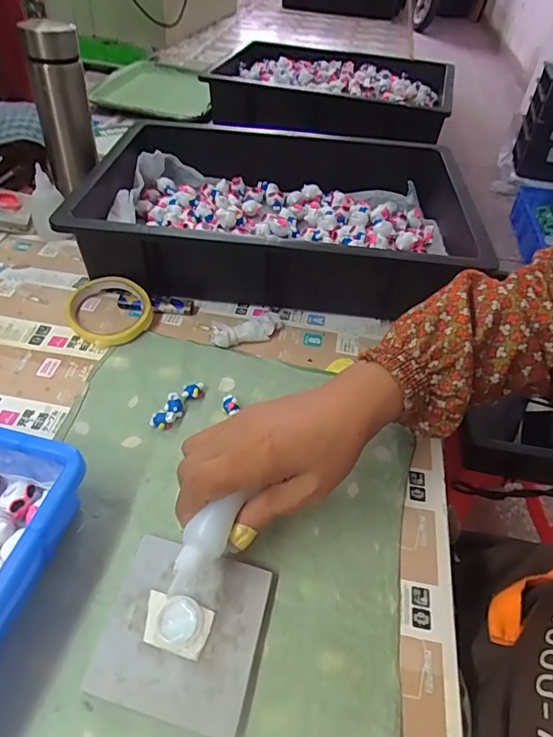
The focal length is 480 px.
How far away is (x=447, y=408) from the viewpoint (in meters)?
0.347

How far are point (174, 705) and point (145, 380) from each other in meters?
0.263

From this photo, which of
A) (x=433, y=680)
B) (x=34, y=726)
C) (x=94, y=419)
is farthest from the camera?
(x=94, y=419)

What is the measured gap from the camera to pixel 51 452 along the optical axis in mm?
337

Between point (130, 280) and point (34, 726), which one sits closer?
point (34, 726)

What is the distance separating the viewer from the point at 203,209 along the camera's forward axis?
626mm

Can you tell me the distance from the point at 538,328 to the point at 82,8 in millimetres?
1409

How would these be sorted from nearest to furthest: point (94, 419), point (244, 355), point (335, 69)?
point (94, 419)
point (244, 355)
point (335, 69)

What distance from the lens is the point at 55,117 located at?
597mm

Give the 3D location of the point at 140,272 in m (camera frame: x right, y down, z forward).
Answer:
(-0.145, -0.103, 0.513)

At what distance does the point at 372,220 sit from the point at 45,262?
411mm

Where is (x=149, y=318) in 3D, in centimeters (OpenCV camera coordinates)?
(-13.3, -5.2, 50.2)

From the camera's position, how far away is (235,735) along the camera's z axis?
0.281m

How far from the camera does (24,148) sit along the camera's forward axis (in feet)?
2.159

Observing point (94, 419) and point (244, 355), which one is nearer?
point (94, 419)

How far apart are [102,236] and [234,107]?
53.2 cm

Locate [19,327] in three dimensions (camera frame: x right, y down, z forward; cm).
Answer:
(-26.2, -4.2, 49.0)

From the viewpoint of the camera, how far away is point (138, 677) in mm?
292

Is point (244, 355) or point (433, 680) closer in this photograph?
point (433, 680)

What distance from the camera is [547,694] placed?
10.79 inches

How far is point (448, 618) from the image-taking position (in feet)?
1.108

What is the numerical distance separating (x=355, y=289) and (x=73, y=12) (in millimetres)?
1237

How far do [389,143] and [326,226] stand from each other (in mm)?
161
